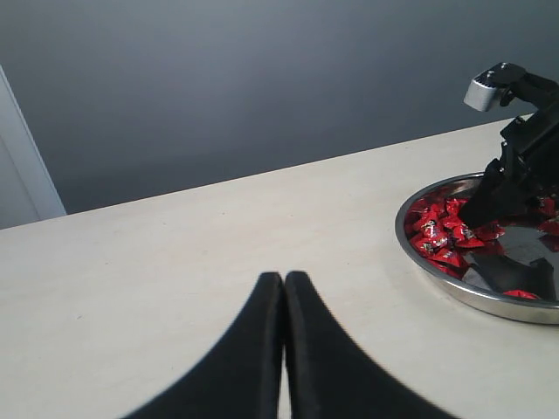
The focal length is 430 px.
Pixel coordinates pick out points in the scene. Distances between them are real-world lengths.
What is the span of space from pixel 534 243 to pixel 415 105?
0.621 metres

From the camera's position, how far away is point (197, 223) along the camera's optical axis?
598 mm

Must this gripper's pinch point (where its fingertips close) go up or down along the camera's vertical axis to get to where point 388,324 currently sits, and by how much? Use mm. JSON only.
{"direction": "down", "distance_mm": 88}

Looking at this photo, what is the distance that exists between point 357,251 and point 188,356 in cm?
21.5

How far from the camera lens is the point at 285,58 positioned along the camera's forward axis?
89.8 centimetres

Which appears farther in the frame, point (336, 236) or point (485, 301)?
point (336, 236)

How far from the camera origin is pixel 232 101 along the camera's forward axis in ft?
3.019

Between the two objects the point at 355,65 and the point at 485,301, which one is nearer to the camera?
the point at 485,301

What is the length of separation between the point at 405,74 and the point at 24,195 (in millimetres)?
837

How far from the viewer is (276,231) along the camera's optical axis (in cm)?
55.2

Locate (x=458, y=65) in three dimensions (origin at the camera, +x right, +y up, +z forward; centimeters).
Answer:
(40.7, 28.3, 98.0)

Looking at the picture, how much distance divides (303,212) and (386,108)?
518mm

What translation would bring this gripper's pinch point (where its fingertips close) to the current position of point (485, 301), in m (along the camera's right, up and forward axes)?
(0.168, -0.059, 0.235)

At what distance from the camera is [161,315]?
44.2cm

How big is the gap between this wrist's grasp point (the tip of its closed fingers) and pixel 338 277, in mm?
347

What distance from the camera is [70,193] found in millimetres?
938

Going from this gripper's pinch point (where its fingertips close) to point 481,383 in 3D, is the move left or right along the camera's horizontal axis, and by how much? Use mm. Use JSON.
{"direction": "right", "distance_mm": 148}

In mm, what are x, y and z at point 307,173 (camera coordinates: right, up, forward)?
(49, 27, 697)

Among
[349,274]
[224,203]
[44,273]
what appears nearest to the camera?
[349,274]

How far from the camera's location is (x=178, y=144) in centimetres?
93.4

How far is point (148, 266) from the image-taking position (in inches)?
20.69

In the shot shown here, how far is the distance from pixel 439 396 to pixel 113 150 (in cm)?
79.7

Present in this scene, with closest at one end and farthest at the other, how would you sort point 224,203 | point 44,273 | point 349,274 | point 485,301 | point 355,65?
point 485,301 < point 349,274 < point 44,273 < point 224,203 < point 355,65

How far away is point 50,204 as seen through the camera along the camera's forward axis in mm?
884

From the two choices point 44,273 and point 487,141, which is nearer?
point 44,273

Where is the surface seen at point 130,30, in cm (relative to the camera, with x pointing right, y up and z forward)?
(-27.8, 30.2, 81.8)

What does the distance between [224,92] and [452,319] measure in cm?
67.3
